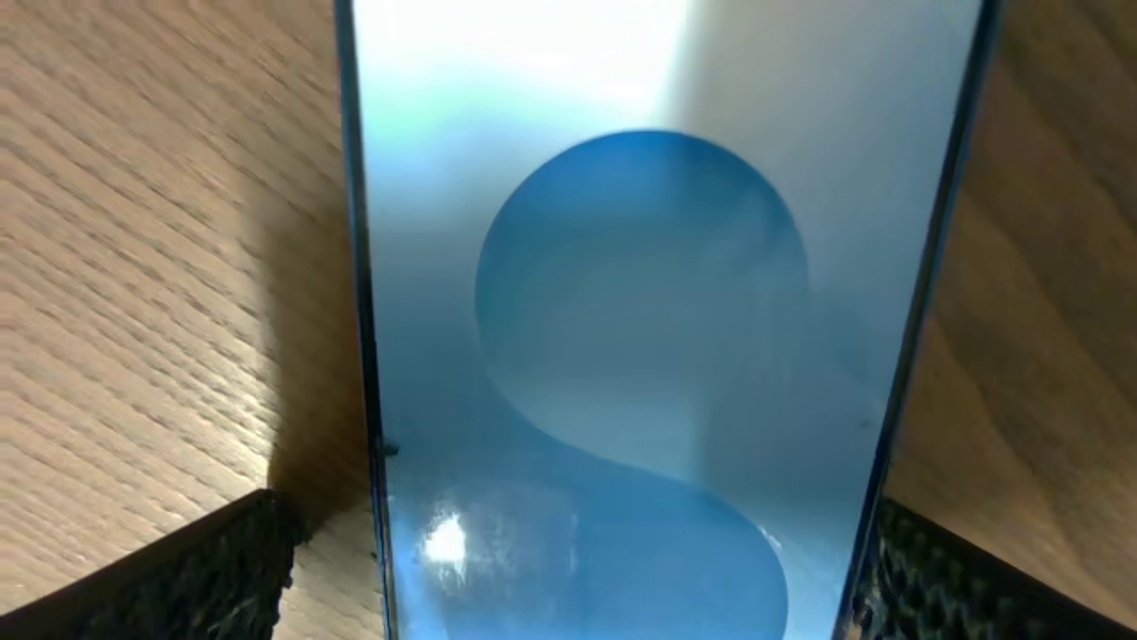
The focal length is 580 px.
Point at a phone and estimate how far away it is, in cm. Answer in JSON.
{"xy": [652, 171], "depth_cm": 7.8}
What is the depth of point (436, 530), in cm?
9.6
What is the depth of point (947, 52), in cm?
7.4
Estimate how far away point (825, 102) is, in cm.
7.5
